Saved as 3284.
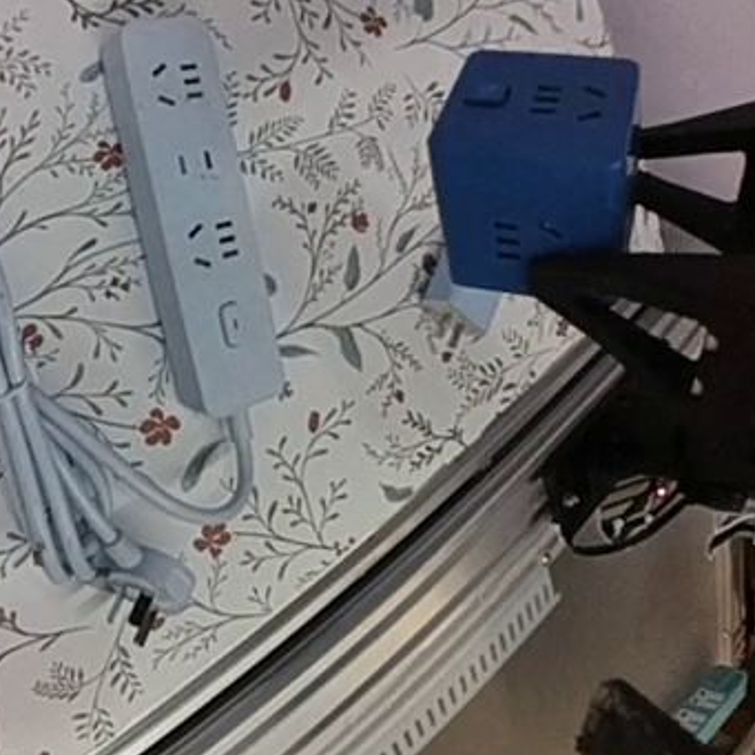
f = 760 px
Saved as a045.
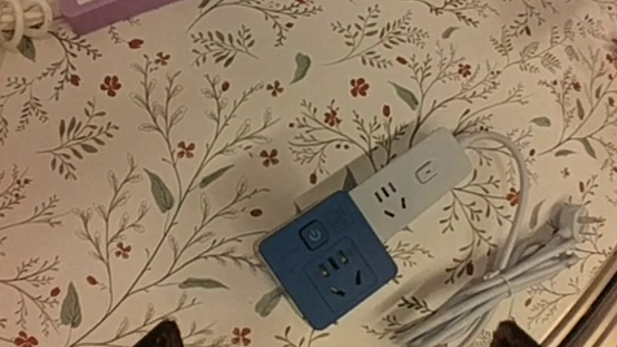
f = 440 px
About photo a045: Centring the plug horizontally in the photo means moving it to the left.
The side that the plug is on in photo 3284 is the left.
